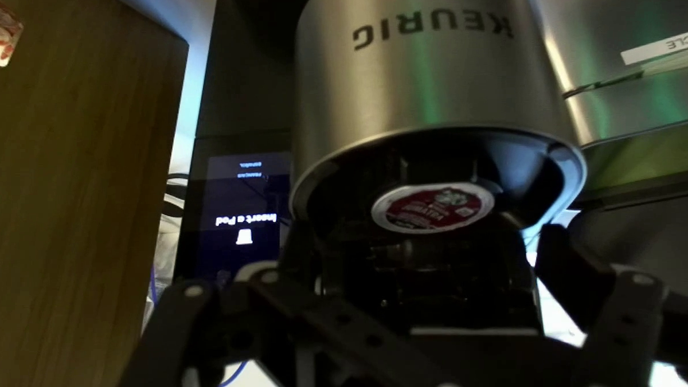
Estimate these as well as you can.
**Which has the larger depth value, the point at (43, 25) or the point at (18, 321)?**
point at (43, 25)

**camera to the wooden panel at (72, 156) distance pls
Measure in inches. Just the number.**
13.2

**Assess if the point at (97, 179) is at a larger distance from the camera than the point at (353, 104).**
yes

